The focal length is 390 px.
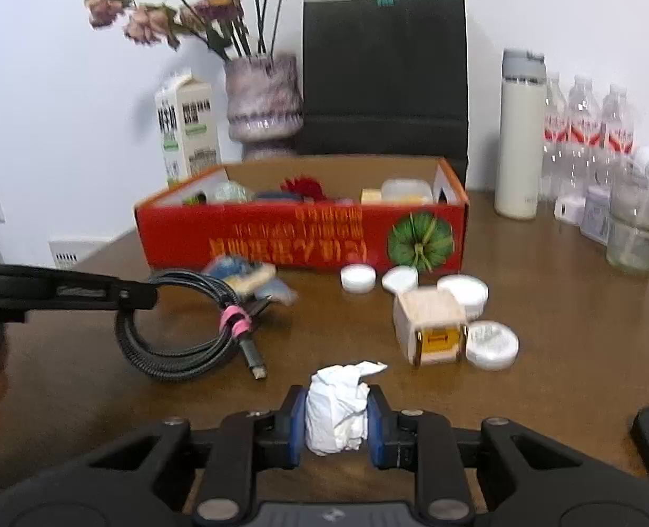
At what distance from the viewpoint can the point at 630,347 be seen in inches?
8.94

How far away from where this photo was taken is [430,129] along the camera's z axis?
53.1 cm

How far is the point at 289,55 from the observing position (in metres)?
0.58

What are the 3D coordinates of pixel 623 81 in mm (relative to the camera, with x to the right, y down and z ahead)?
(504, -330, 473)

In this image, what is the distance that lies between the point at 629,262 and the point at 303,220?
34.7cm

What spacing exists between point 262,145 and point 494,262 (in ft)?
1.38

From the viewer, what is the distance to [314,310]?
303 mm

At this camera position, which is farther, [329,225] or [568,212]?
[568,212]

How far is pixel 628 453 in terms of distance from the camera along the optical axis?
14.6 centimetres

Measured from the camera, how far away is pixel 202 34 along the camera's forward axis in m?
0.55

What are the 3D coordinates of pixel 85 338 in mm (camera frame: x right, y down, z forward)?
(-205, 59, 286)

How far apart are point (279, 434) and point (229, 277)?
0.25m

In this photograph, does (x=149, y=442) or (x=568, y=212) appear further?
(x=568, y=212)

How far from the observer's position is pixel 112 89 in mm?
786

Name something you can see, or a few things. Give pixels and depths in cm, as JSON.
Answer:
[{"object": "table", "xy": [571, 354], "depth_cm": 23.0}]

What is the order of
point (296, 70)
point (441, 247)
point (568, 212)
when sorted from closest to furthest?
1. point (441, 247)
2. point (568, 212)
3. point (296, 70)

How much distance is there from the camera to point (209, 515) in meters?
0.05

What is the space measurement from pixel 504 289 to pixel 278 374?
208 millimetres
